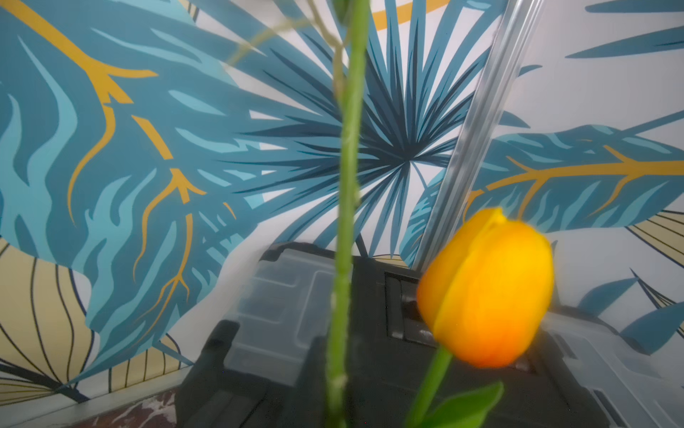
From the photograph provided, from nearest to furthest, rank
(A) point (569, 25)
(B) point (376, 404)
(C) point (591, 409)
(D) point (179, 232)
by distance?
(B) point (376, 404) < (C) point (591, 409) < (D) point (179, 232) < (A) point (569, 25)

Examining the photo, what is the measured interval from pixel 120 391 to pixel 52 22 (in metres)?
0.364

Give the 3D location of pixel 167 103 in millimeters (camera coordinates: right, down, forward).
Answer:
(-150, -88, 213)

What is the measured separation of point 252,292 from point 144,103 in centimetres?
17.8

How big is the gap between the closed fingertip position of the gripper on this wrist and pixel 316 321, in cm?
11.2

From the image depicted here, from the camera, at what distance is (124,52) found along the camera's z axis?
187 millimetres

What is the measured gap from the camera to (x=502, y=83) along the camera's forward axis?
1.113ft

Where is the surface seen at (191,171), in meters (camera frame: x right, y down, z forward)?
(-0.147, -0.038, 0.244)

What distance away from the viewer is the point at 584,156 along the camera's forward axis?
0.288 m

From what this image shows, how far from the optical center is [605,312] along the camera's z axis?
0.286 meters

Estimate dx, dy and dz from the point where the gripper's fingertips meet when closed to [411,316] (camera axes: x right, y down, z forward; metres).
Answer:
(0.070, 0.043, 0.131)

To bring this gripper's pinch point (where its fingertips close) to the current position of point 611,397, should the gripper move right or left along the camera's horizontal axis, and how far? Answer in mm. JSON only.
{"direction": "right", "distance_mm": 215}

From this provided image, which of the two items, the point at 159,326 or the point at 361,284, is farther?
the point at 159,326

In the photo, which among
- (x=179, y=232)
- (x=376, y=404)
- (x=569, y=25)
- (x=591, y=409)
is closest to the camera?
(x=376, y=404)

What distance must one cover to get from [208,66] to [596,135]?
0.423 m

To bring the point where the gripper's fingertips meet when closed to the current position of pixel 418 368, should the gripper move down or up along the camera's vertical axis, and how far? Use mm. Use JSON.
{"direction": "down", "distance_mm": 61}

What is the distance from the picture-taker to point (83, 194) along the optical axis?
8.38 inches

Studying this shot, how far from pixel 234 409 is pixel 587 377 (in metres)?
0.278

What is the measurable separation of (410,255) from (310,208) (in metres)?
0.261

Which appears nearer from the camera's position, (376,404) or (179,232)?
(376,404)

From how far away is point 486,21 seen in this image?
1.047 ft

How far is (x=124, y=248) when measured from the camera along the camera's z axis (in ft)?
0.807

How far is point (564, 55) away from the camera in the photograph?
0.295 metres

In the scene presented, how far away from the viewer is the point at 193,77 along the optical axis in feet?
0.700

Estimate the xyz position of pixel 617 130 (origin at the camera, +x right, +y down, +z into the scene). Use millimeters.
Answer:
(310, -82, 264)

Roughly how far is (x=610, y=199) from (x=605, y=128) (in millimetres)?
75

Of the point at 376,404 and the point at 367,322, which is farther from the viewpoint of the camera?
the point at 367,322
